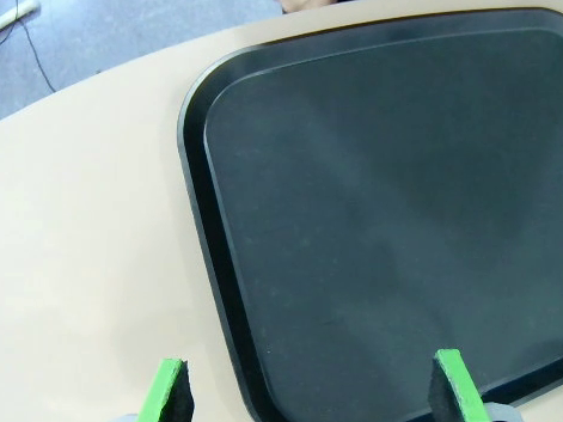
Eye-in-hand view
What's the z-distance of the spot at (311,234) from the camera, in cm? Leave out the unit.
25.3

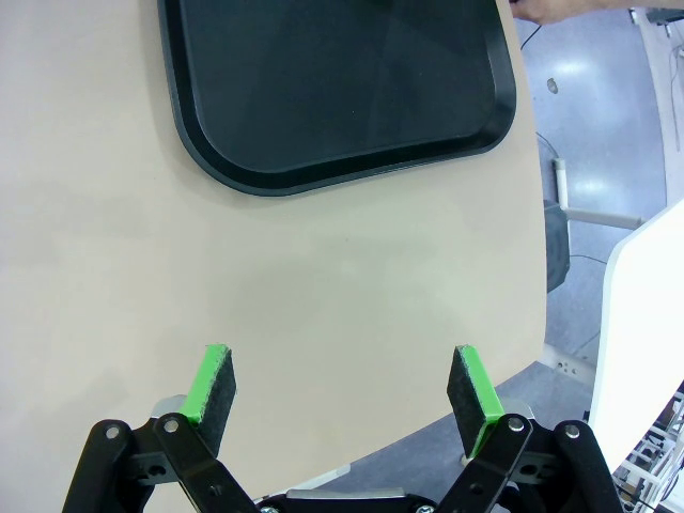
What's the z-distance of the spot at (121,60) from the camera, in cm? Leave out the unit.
18.3

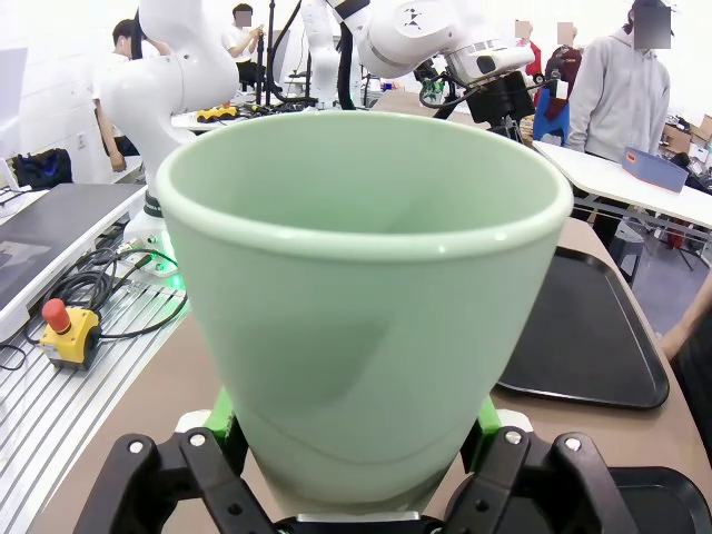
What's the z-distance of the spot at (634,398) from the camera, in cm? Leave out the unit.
35.3

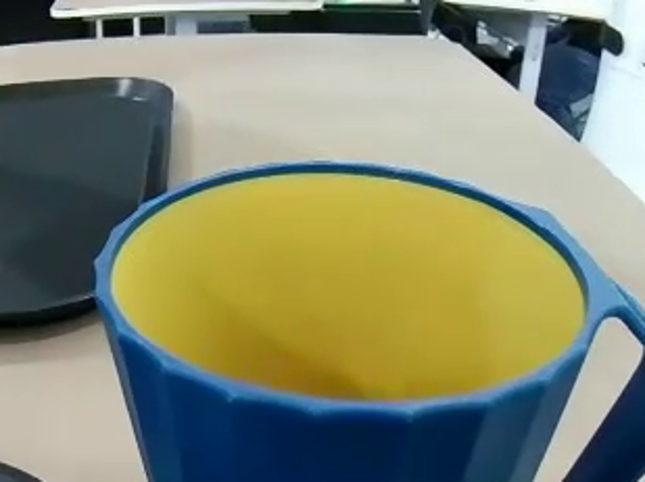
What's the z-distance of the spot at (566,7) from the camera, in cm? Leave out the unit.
170.9

